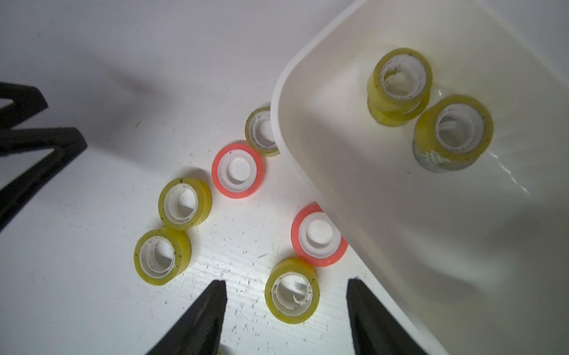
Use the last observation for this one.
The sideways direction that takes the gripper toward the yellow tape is left.
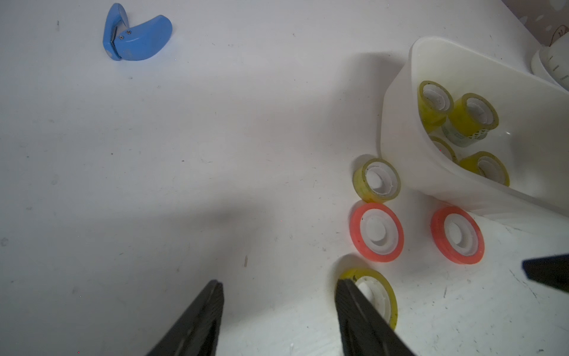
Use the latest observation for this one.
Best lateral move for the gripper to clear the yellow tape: left.
